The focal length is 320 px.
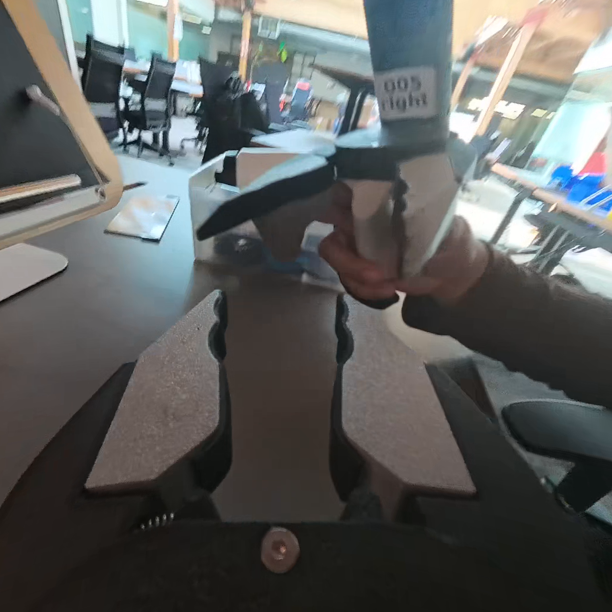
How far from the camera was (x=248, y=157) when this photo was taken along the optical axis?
44.1 cm

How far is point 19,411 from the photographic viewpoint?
7.64 inches

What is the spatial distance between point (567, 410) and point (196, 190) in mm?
539

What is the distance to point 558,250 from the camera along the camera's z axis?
2.571 metres

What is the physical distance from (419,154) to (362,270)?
77mm

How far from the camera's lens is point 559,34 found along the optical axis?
17.775ft

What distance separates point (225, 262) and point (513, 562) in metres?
0.411

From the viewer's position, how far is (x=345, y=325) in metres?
0.109

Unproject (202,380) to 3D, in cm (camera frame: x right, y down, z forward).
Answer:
(-2.8, 2.0, 8.3)

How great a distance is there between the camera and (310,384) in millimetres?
282

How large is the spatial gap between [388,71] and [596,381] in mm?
335

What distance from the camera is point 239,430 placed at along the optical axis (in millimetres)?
225

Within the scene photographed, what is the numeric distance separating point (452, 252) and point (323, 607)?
0.230m

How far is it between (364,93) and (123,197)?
256.5 cm

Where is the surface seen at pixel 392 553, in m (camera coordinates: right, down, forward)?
(0.013, 0.038, 0.049)

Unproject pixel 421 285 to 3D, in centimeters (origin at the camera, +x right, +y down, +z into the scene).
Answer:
(8.7, -1.6, 26.1)

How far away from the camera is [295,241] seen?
231 millimetres

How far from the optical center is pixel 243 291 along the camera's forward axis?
0.384 metres
